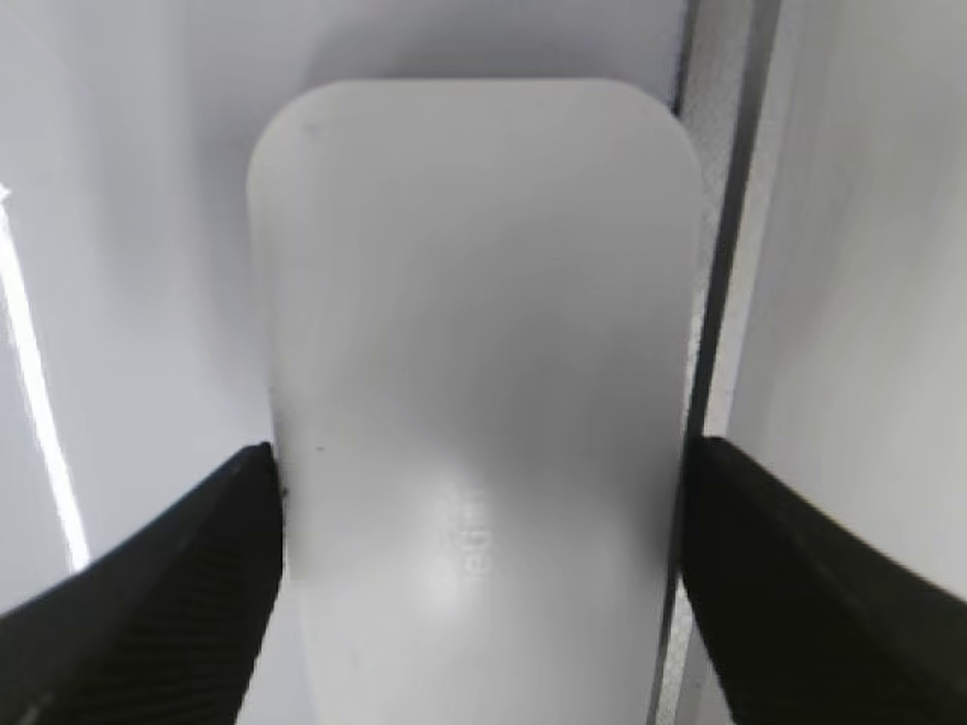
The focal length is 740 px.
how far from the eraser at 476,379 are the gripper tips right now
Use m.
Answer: 0.025 m
